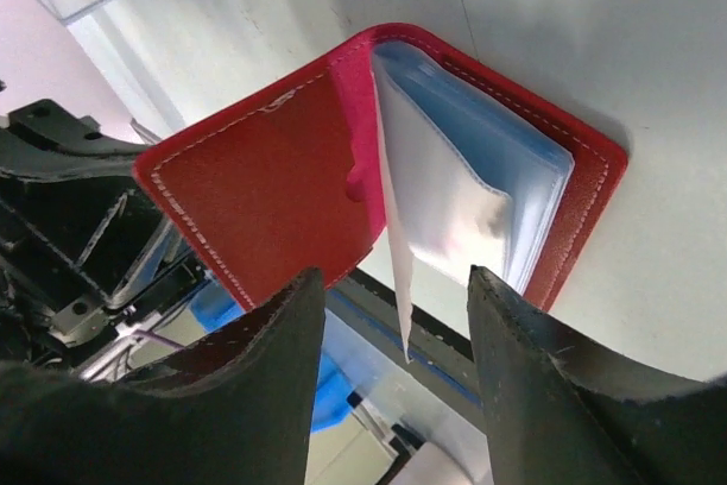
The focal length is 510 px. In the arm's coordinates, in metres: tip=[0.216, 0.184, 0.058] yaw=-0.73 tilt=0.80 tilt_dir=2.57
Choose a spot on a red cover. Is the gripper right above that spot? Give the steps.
Red cover: at (261, 180)
Going straight down, the gripper lands at: (466, 211)
Offset right in the picture ≈ -0.050 m
Offset up in the picture ≈ 0.006 m
Picture right, in the arm's axes = (cos(yaw), sin(yaw)) = (cos(-0.73), sin(-0.73)) = (0.745, -0.667)
Picture up, in the arm's axes = (-sin(yaw), cos(yaw)) = (0.667, 0.745)
Move = offset right × picture right + offset up × picture up = -0.050 × (0.745, -0.667) + 0.006 × (0.667, 0.745) = (-0.033, 0.038) m
Target = tip + move = (0.216, 0.184) + (-0.033, 0.038) = (0.183, 0.222) m
Length of the move = √((-0.033)² + 0.038²) = 0.050 m
Lined up (within 0.02 m)? 0.050 ≥ 0.02, so no
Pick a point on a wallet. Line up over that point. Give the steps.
Wallet: at (394, 140)
Going straight down, the gripper lands at: (466, 211)
Offset right in the picture ≈ -0.031 m
Offset up in the picture ≈ 0.009 m
Picture right, in the arm's axes = (cos(yaw), sin(yaw)) = (cos(-0.73), sin(-0.73)) = (0.745, -0.667)
Picture up, in the arm's axes = (-sin(yaw), cos(yaw)) = (0.667, 0.745)
Move = offset right × picture right + offset up × picture up = -0.031 × (0.745, -0.667) + 0.009 × (0.667, 0.745) = (-0.017, 0.027) m
Target = tip + move = (0.216, 0.184) + (-0.017, 0.027) = (0.199, 0.211) m
Length of the move = √((-0.017)² + 0.027²) = 0.032 m
Lined up already (within 0.02 m)? 0.032 ≥ 0.02, so no
